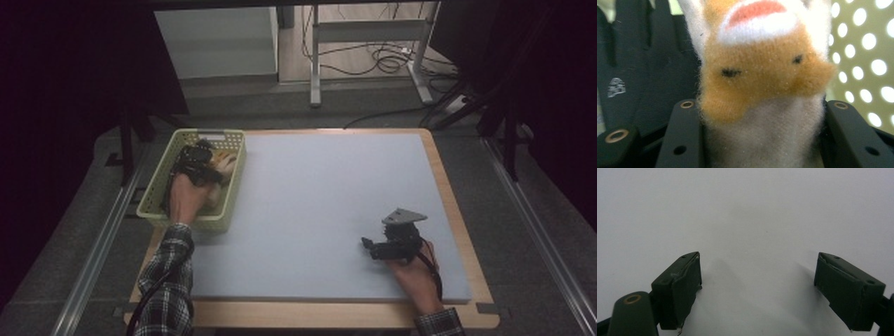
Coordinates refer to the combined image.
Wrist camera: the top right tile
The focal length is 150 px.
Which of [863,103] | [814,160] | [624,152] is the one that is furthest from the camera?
[863,103]

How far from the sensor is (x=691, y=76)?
3.79 inches

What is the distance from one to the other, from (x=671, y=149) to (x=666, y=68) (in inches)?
2.82

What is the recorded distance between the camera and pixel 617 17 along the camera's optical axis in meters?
0.123

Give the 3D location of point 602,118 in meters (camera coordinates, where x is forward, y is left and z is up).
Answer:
(0.107, 0.101, -0.024)

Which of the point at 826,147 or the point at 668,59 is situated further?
the point at 668,59

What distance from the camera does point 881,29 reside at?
7.5cm

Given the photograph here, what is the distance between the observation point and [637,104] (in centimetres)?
10.5

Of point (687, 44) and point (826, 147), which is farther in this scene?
point (687, 44)

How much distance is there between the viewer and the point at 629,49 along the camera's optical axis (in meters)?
0.113

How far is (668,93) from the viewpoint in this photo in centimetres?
9.8

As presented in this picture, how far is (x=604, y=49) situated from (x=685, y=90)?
7.8 centimetres

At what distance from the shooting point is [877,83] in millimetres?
84

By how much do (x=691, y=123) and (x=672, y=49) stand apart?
2.70 inches

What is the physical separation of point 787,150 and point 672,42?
0.341 feet

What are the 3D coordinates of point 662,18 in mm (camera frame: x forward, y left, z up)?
(117, 64, 51)

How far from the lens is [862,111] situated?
0.098 m
